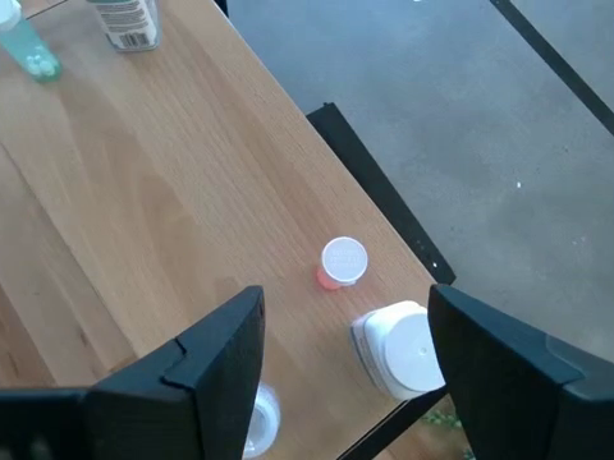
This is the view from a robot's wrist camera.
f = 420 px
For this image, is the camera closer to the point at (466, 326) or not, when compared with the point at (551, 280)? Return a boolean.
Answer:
true
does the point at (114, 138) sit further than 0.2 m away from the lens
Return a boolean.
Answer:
true
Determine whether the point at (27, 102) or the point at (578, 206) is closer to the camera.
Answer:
the point at (27, 102)
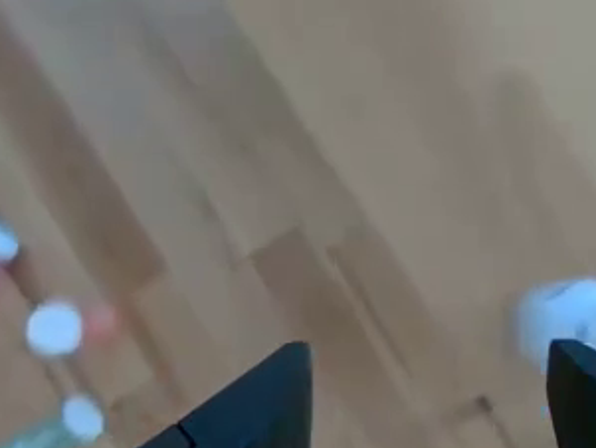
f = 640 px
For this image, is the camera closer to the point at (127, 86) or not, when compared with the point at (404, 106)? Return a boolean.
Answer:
false
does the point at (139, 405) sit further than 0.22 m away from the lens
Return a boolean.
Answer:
true
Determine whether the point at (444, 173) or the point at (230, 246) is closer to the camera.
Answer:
the point at (444, 173)
